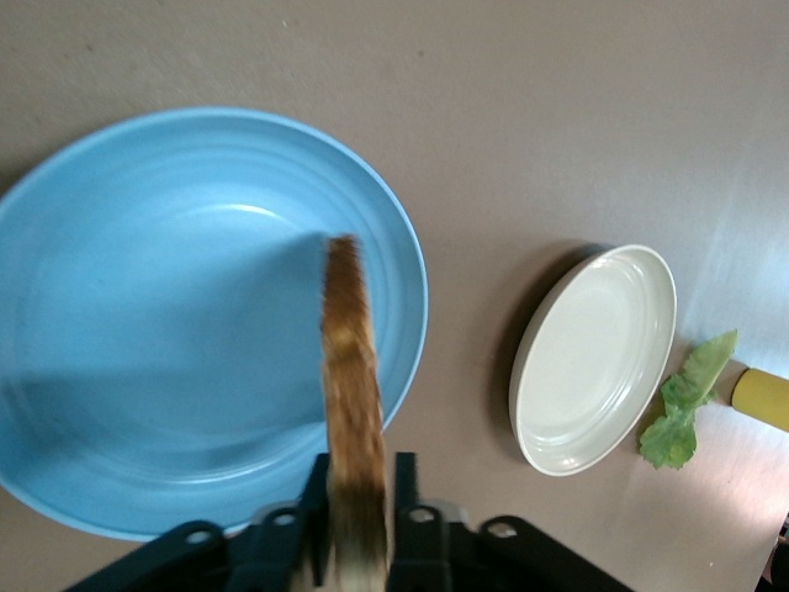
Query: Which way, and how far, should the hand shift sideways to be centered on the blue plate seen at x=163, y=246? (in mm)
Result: Close to 89 mm to the left.
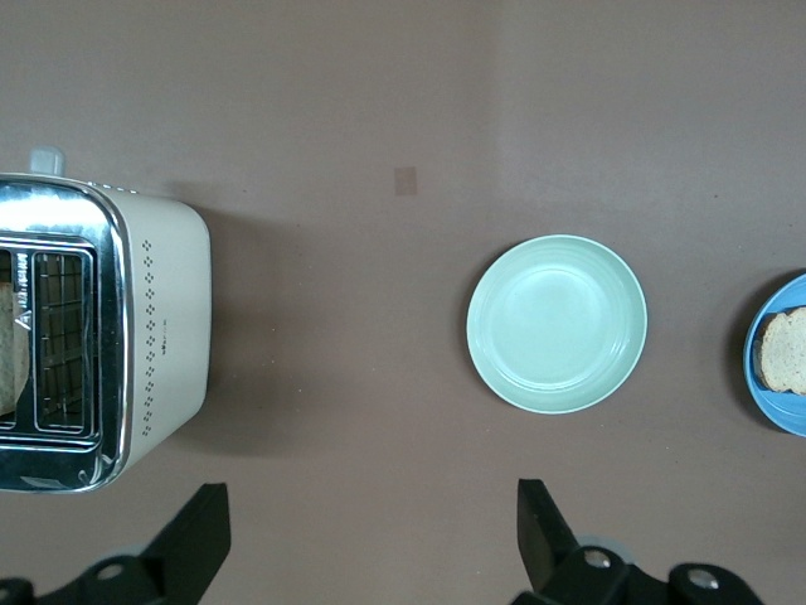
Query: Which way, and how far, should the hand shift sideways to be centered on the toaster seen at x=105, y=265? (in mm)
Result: Close to 215 mm to the left.
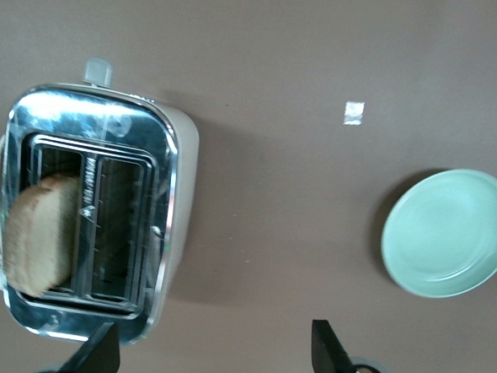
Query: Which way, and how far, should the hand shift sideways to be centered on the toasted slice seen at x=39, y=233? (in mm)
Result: Close to 155 mm to the left.
